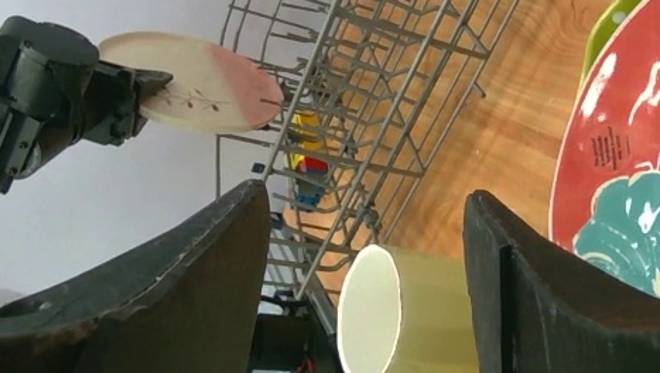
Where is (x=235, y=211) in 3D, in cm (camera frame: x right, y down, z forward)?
(-1.8, 0.5, 12.4)

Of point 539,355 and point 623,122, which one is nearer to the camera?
point 539,355

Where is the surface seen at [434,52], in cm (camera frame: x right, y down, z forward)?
(10.3, -13.1, 58.0)

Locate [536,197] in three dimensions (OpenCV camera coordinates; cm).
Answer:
(14.2, 0.7, 40.8)

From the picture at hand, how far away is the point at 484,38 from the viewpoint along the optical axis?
50.6cm

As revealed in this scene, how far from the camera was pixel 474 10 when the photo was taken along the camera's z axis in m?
0.52

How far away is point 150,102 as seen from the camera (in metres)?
0.62

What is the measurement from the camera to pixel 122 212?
95.5 cm

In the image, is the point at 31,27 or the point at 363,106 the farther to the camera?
the point at 363,106

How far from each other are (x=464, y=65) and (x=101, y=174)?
24.22 inches

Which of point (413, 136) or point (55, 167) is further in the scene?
point (55, 167)

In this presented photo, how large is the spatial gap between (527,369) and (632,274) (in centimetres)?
21.8

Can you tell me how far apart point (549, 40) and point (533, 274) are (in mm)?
381

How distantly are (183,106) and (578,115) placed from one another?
1.461 feet

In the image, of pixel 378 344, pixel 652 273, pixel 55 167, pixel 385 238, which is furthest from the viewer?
pixel 55 167

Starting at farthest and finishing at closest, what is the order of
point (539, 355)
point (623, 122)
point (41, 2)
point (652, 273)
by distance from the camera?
point (41, 2)
point (623, 122)
point (652, 273)
point (539, 355)

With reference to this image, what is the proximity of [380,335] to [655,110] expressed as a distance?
21.5cm

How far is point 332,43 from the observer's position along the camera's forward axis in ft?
2.83

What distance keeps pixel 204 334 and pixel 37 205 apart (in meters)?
0.91

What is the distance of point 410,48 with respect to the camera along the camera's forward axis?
630mm

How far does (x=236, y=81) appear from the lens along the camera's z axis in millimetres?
683

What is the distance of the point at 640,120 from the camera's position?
270 millimetres

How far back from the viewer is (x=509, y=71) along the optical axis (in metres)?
0.46
